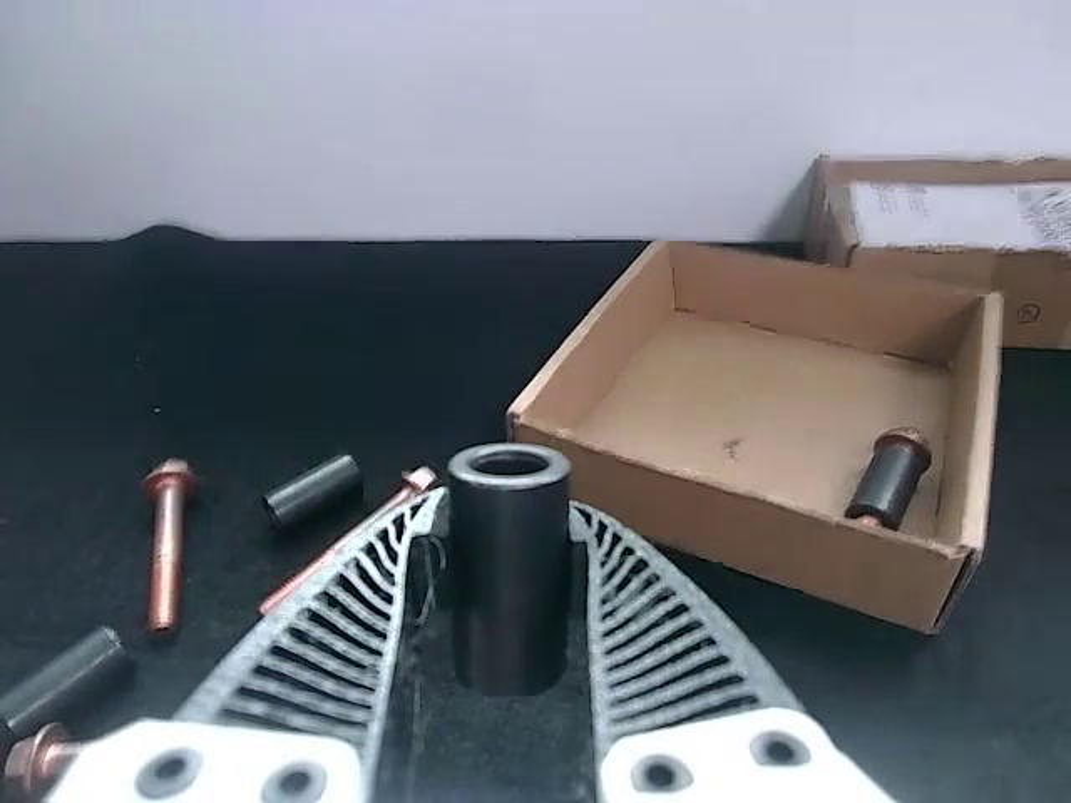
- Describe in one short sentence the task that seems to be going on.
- A gripper is holding a dark sleeve, seemingly to fit sleeves onto copper-coloured bolts and put them in a box.
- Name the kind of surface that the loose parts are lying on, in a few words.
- A flat black surface
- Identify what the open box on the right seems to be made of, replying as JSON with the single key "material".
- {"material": "cardboard"}
- Grasp planning: width of the dark sleeve at [506, 567] in cm? Tell me briefly.
- About 1.9cm.
